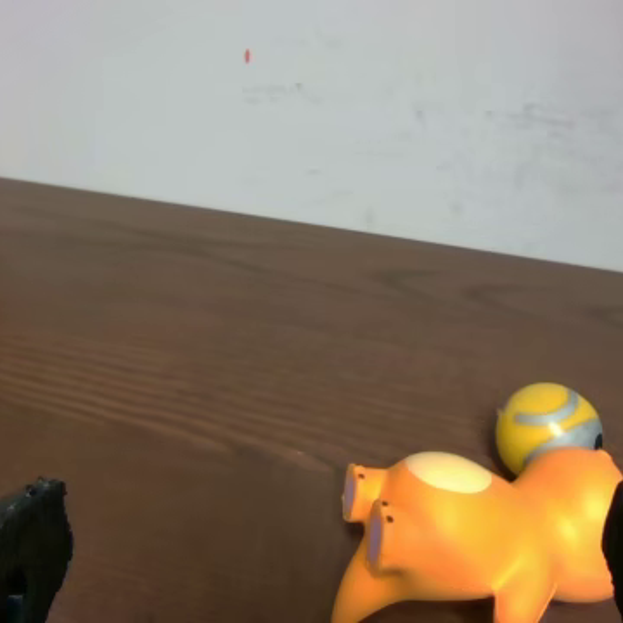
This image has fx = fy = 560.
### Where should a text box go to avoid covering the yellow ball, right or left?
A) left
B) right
A

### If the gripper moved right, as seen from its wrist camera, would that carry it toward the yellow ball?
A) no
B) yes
B

